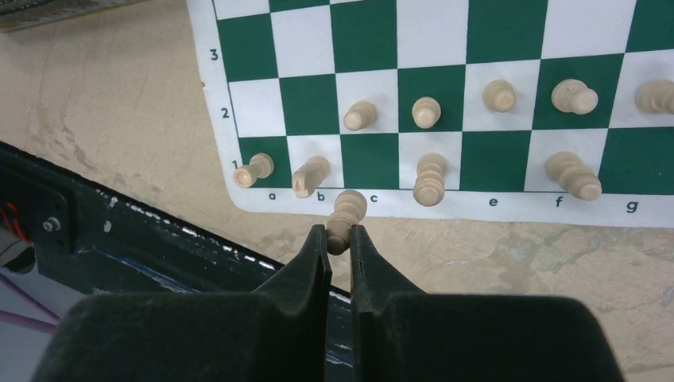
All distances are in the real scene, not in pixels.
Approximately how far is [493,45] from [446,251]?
12.9 centimetres

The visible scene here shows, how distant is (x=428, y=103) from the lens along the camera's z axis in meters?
0.19

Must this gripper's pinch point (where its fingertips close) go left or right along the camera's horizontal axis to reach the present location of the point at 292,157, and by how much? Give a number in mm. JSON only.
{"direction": "left", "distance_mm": 33}

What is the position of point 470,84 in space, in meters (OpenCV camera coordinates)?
(0.070, -0.062, 0.189)

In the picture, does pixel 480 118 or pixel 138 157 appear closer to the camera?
pixel 480 118

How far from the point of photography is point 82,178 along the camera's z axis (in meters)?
0.30

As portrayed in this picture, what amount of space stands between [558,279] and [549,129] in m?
0.10

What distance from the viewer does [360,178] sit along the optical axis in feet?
0.75

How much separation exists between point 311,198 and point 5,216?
304mm

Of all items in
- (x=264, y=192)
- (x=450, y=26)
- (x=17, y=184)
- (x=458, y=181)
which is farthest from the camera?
(x=17, y=184)

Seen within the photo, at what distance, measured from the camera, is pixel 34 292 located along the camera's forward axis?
1.221 feet

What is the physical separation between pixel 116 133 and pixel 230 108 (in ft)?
0.35

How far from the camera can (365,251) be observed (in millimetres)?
108

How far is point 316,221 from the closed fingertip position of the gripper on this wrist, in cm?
10.4

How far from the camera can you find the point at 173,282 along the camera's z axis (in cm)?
30.8

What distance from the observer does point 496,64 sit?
0.18 meters

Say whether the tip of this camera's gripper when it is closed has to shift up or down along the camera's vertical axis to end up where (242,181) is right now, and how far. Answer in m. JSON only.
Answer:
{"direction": "up", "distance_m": 0.025}

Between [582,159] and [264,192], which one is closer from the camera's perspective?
[582,159]

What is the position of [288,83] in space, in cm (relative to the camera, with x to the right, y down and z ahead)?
(-3.4, -7.1, 21.5)

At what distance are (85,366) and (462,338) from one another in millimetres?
34

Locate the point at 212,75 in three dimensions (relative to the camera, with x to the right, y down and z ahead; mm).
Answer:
(-86, -80, 225)

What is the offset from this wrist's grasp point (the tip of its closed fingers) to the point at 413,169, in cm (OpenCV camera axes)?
(4.6, -3.2, 6.7)

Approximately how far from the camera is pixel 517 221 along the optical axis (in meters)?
0.21

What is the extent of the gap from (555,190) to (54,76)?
0.36 meters

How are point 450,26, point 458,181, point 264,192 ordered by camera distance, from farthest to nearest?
point 264,192 > point 458,181 > point 450,26

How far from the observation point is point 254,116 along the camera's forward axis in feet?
0.75
